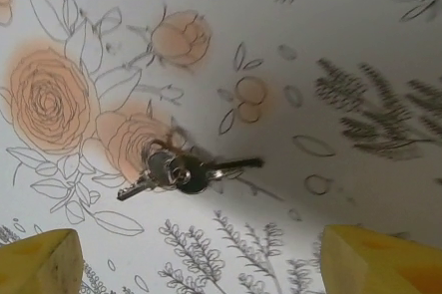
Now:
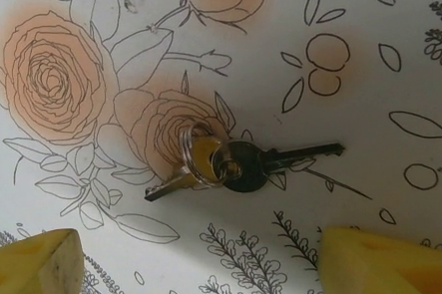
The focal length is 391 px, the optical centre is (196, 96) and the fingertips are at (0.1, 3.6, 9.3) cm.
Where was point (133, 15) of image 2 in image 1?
[112, 55]
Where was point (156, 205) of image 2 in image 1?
[125, 204]
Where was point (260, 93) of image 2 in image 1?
[204, 118]
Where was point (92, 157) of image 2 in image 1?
[77, 165]
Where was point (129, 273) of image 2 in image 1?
[103, 261]
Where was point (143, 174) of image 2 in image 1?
[116, 179]
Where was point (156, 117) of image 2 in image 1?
[127, 134]
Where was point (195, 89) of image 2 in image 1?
[157, 113]
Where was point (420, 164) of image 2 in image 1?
[316, 176]
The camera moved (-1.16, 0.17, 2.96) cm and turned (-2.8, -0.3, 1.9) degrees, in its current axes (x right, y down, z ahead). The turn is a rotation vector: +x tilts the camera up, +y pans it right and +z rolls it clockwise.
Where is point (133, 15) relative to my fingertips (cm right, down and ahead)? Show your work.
Same point in image 1: (112, 55)
Lens distortion: small
With the camera's turn undone = (112, 55) rotated by (2.8, 0.3, -1.9) degrees = (112, 38)
Disparity in y = 38 − 15 = 23 px
Pixels from centre = 38 − 96 = -58 px
Depth = (focal length × move down − pixels from centre × move ahead) / disparity = (391 × 0.17 − (-58) × 2.96) / 23 = (66.47 − (-171.68)) / 23 = 238.15 / 23 = 10.4 cm
Right of the camera = (x − centre x) × depth / focal length = (133 − 196) × 10.4 / 391 = -1.7 cm
Down from the camera = (y − centre y) × depth / focal length = (15 − 96) × 10.4 / 391 = -2.2 cm
From the fingertips = (right, down, depth) − fingertips = (-1.7, -2.2, 10.4) − (0.1, 3.6, 9.3) = (-1.8, -5.8, 1.1) cm
Between the fingers? no
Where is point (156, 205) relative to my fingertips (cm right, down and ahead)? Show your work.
Same point in image 1: (125, 204)
Lens distortion: small
With the camera's turn undone = (125, 204) rotated by (2.8, 0.3, -1.9) degrees = (131, 186)
Disparity in x = 131 − 156 = -25 px
Pixels from centre = 131 − 196 = -65 px
Depth = (focal length × move right − pixels from centre × move ahead) / disparity = (391 × (-1.16) − (-65) × 2.96) / (-25) = (-453.56 − (-192.4)) / (-25) = -261.16 / (-25) = 10.4 cm
Right of the camera = (x − centre x) × depth / focal length = (156 − 196) × 10.4 / 391 = -1.1 cm
Down from the camera = (y − centre y) × depth / focal length = (205 − 96) × 10.4 / 391 = 2.9 cm
From the fingertips = (right, down, depth) − fingertips = (-1.1, 2.9, 10.4) − (0.1, 3.6, 9.3) = (-1.2, -0.7, 1.1) cm
Between the fingers? maybe
